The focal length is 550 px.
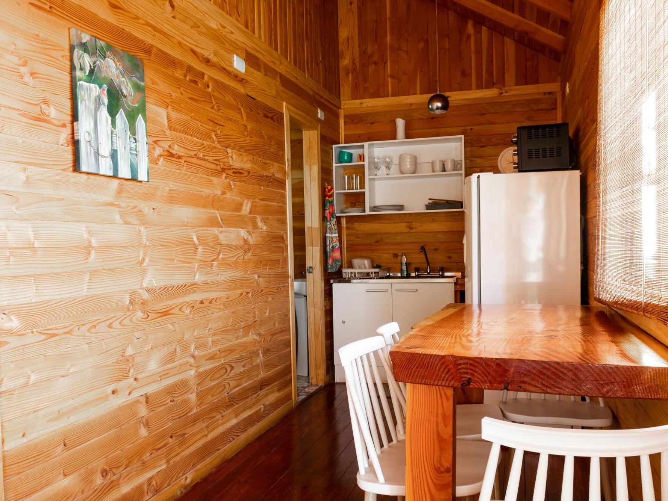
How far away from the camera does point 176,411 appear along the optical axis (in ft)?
8.69

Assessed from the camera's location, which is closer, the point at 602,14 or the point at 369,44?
the point at 602,14

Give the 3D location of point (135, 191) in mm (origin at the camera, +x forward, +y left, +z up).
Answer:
(2393, 863, 258)

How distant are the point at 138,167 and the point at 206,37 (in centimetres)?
98

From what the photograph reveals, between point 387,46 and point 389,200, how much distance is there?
1489 mm

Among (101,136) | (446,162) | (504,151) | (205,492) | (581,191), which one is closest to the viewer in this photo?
(101,136)

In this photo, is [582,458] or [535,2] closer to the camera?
[582,458]

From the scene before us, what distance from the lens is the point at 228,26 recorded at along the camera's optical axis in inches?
125

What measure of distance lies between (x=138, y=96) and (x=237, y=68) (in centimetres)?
98

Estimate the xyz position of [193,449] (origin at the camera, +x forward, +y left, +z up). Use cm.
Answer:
(275, 70, -100)

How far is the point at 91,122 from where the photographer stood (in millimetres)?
2128

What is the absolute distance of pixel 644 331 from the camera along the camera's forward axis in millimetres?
1749

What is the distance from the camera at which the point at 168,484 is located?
2.56 meters

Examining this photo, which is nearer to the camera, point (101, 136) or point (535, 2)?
point (101, 136)

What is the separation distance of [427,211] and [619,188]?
2910 mm

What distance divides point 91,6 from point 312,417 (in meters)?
2.75

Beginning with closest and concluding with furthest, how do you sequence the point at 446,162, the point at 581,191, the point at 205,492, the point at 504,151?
the point at 205,492, the point at 581,191, the point at 504,151, the point at 446,162

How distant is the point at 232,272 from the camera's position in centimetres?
317

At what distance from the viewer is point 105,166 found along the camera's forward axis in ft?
7.22

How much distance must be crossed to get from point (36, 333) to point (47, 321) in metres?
0.06

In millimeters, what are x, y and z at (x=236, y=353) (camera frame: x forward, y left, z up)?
(3186, 565, -600)

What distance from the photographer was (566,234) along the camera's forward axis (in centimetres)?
312

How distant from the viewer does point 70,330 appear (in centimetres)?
202
